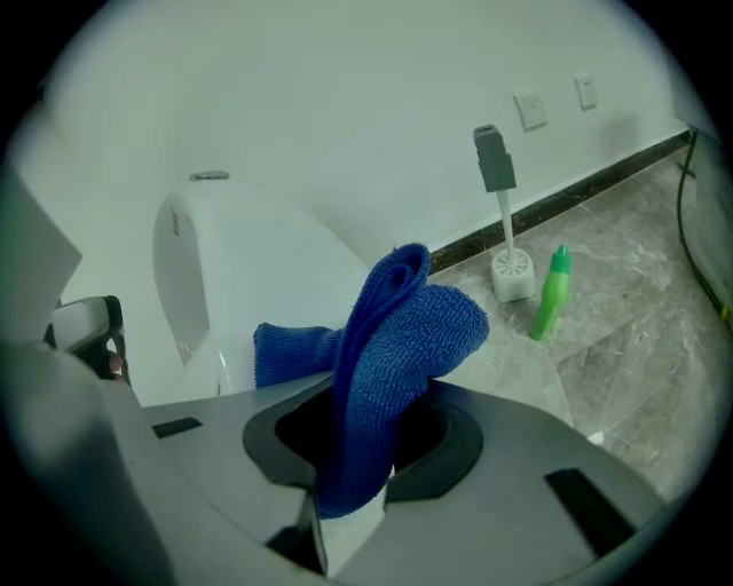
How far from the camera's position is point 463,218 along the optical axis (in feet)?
1.496

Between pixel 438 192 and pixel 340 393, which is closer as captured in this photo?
pixel 340 393

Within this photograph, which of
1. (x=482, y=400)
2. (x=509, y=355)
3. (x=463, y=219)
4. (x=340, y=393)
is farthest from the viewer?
(x=463, y=219)

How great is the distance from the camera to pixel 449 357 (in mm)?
74

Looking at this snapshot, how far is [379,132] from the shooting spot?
0.310 metres

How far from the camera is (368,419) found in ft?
0.248

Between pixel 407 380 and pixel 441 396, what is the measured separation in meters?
0.019

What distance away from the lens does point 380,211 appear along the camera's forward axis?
463 millimetres

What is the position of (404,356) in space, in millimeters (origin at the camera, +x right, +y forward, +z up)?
(17, 74, -30)

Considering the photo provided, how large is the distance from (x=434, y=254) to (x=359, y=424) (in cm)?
57.2

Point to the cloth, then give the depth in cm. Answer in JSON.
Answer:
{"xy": [395, 333], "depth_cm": 8.1}

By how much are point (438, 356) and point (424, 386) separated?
1.7 centimetres

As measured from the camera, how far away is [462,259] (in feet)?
1.846

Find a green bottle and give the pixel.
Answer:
[550, 292]

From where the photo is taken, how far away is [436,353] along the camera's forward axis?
0.242ft

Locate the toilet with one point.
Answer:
(253, 276)

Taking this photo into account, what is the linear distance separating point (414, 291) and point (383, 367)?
42 millimetres

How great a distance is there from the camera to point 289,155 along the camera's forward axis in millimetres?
340

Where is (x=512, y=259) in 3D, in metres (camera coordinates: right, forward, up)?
(0.360, 0.353, 0.079)

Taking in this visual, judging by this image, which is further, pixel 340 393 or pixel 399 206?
pixel 399 206
